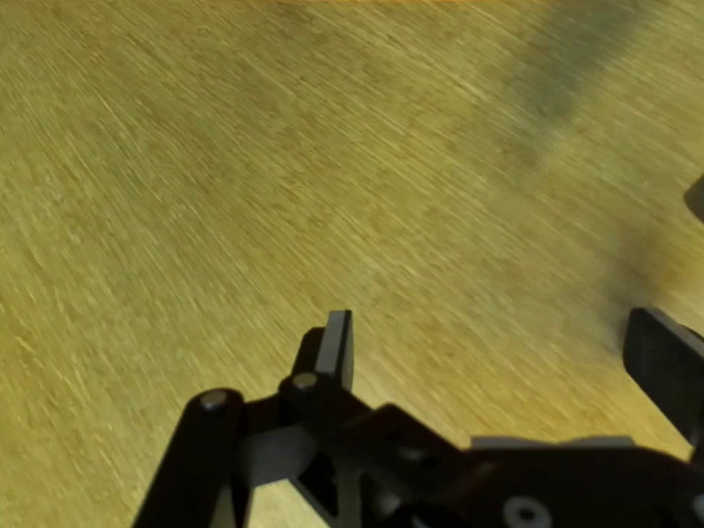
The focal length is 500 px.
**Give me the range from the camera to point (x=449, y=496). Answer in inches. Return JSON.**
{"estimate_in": 2.9}

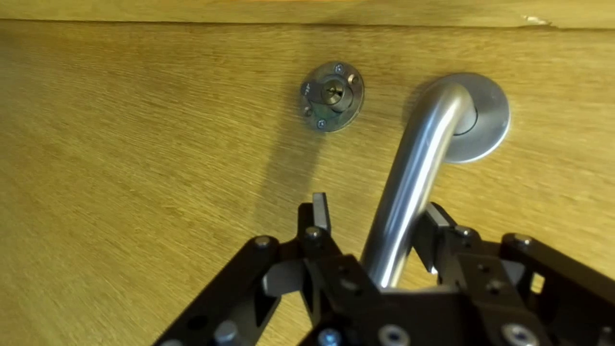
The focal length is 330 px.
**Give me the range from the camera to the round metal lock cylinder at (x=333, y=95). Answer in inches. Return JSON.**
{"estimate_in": 8.0}

